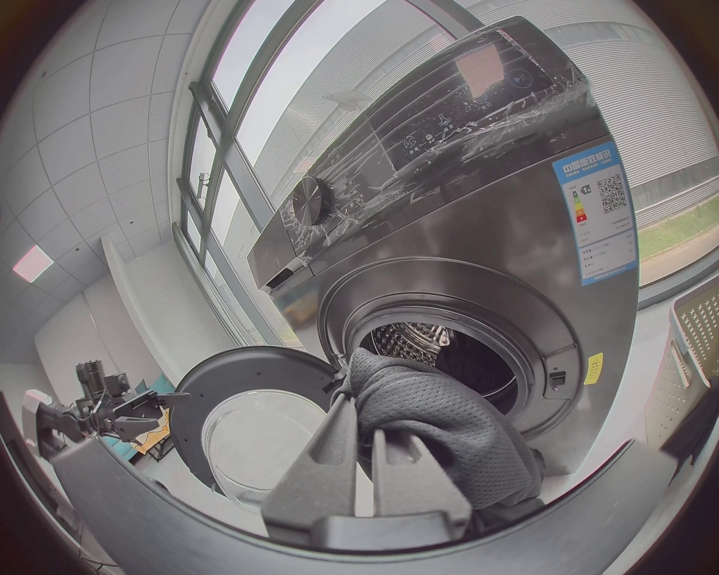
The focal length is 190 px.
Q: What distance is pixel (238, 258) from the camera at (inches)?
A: 81.4in
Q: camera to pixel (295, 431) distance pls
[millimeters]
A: 299mm
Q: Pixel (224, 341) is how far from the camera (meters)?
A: 3.075m
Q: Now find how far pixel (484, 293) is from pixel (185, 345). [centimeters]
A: 398.6cm
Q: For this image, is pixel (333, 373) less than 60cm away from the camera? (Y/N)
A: Y
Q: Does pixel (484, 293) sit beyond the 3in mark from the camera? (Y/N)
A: Y
